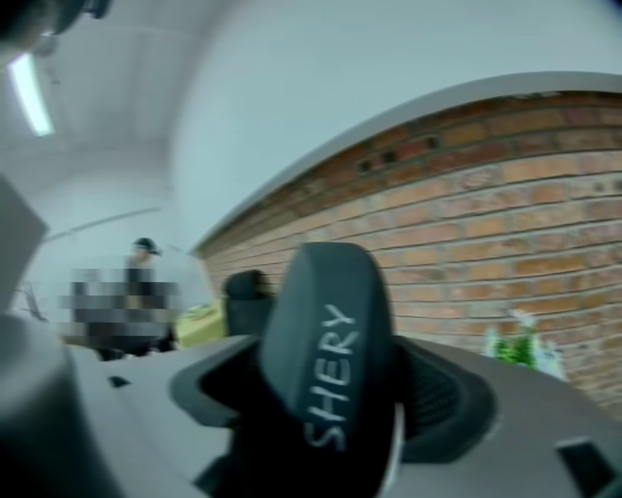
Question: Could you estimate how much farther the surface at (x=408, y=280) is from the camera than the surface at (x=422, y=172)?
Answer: 0.089 meters.

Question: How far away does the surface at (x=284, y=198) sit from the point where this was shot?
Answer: 0.729 meters.

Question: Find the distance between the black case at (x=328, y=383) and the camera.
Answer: 0.061 meters.

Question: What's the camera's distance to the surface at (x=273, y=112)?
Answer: 0.460 meters.

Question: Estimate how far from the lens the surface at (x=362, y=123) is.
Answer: 0.314 meters.

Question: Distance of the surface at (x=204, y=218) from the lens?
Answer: 1.083 meters.

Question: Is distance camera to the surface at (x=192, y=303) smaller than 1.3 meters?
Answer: No.

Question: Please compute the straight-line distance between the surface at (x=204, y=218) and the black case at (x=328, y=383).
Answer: 1.292 meters.

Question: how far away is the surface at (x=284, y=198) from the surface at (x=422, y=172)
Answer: 0.540 meters.

